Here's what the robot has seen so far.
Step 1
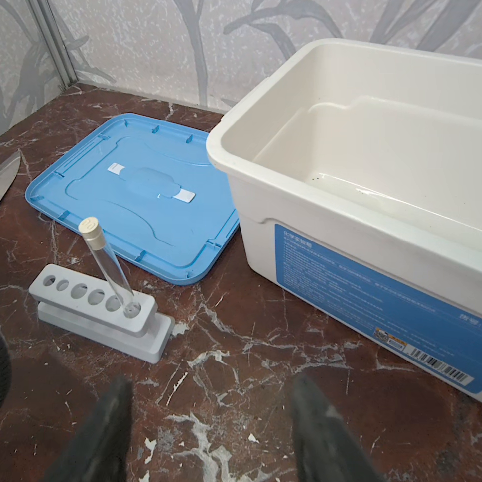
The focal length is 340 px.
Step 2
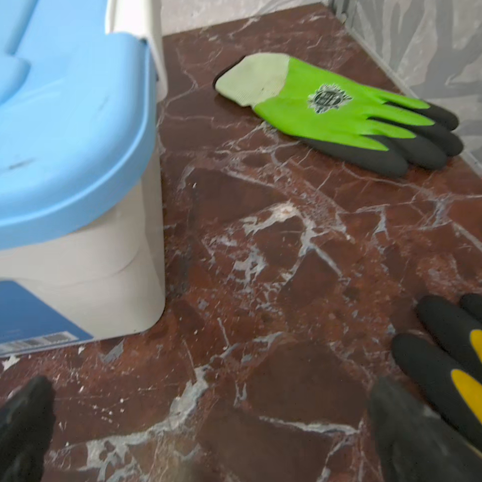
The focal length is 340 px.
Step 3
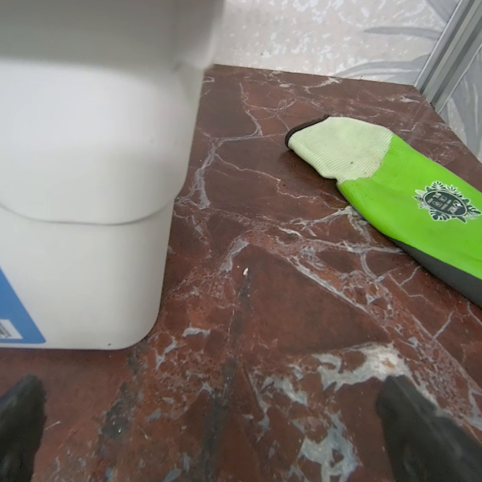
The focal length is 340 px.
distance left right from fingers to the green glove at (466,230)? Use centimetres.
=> right 18.1 cm
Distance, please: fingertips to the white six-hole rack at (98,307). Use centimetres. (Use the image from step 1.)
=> 26.9 cm
